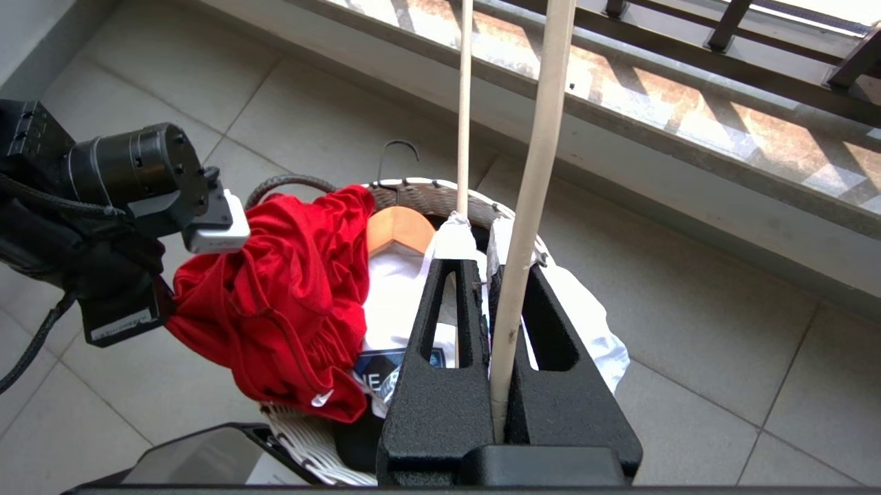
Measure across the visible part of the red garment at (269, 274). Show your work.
True size ≈ 19.9 cm
Edges: (264, 401), (273, 196)
Size in pixels = √((273 − 264)² + (401 − 196)²) = 205 px
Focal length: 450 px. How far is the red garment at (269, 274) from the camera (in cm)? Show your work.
Depth = focal length × true size / size in pixels = 450 × 19.9 / 205 = 43.7 cm
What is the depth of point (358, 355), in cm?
45.6
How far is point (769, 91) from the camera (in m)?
0.50
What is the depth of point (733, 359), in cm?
69.6
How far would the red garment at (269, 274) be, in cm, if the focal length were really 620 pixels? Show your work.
Depth = focal length × true size / size in pixels = 620 × 19.9 / 205 = 60.2 cm
